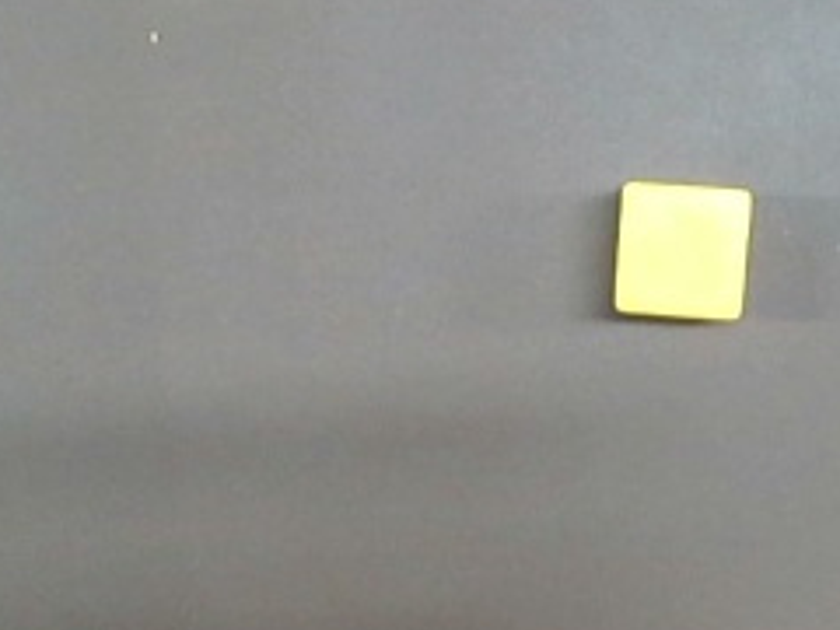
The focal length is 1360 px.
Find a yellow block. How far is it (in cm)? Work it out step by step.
Pixel: (680, 250)
Opposite edges: (617, 246), (746, 256)
Span in pixels = sqrt((746 - 617)^2 + (256 - 246)^2) = 129 px
Real span ≈ 5.1 cm
Distance = focal length * real span / span in pixels = 1360 * 5.1 / 129 = 53.8 cm
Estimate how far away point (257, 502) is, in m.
0.601
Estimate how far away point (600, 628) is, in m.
0.610
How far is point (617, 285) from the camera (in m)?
0.538
